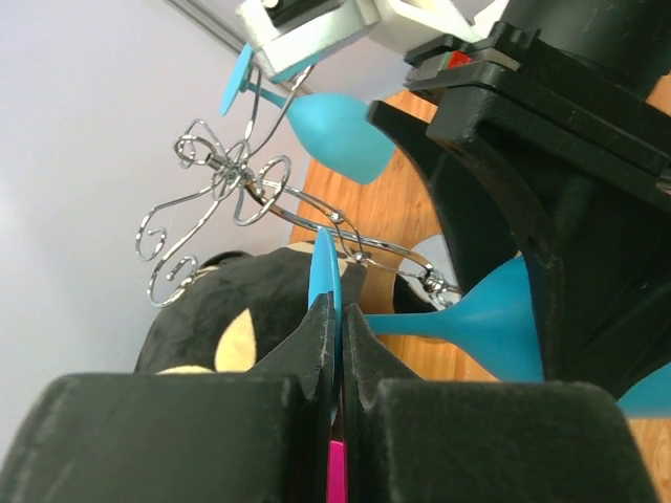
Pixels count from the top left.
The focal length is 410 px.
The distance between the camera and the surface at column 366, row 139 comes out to 415 millimetres.
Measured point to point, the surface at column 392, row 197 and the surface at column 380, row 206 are 28 millimetres apart.
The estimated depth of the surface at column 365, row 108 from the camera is 422 millimetres.
